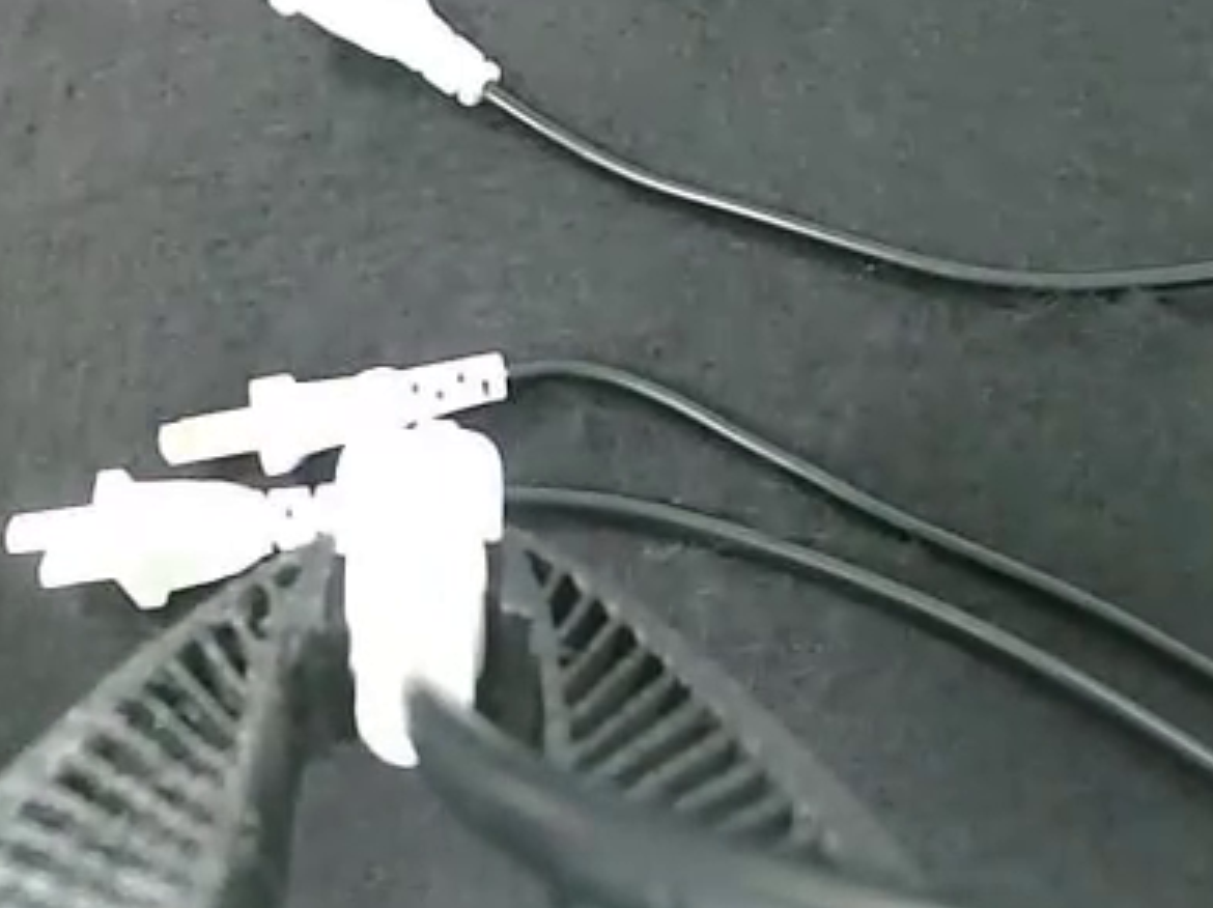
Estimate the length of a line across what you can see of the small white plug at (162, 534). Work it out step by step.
True size ≈ 2.0 cm
Edge pixels: (155, 609), (168, 482)
Size in the image = √((168 - 155)² + (609 - 482)²) = 128 px
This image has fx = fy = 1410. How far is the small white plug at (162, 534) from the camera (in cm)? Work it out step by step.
Depth = focal length × true size / size in the image = 1410 × 2.0 / 128 = 22.0 cm
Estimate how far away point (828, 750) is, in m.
0.195
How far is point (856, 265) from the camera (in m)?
0.216
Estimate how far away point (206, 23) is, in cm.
25.6
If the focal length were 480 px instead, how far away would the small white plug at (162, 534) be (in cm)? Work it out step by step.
Depth = focal length × true size / size in the image = 480 × 2.0 / 128 = 7.5 cm
